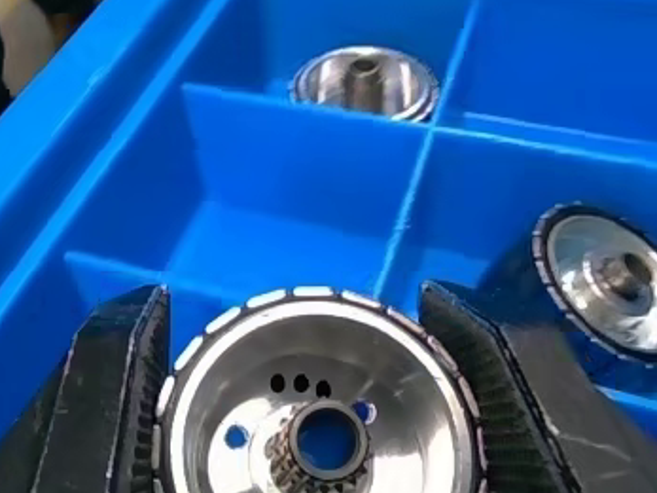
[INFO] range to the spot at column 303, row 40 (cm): 20.2
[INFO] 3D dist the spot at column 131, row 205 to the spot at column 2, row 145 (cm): 3.3
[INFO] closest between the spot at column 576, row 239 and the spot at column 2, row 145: spot at column 2, row 145
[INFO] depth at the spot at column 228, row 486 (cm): 8.0
